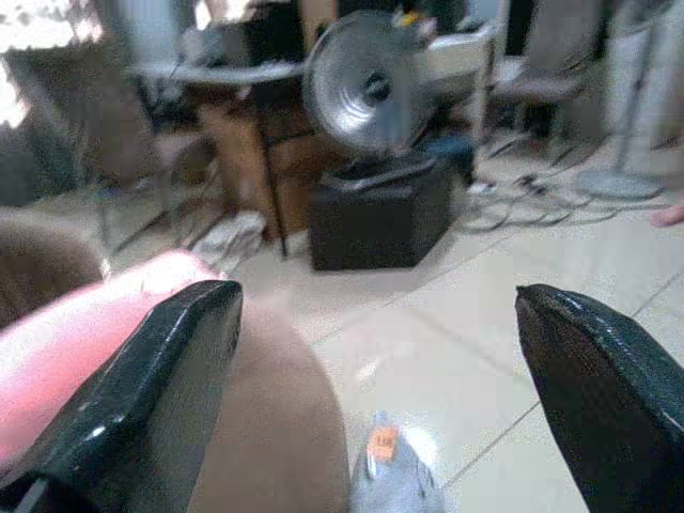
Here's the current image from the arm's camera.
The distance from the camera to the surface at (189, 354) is 7.0 centimeters.
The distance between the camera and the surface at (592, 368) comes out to 7.3 centimeters.
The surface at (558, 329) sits 8.3 centimeters from the camera.
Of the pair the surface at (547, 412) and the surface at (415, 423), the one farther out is the surface at (415, 423).
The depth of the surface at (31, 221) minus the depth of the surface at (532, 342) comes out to 69.9 centimeters.
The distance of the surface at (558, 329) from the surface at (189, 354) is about 6.8 centimeters.
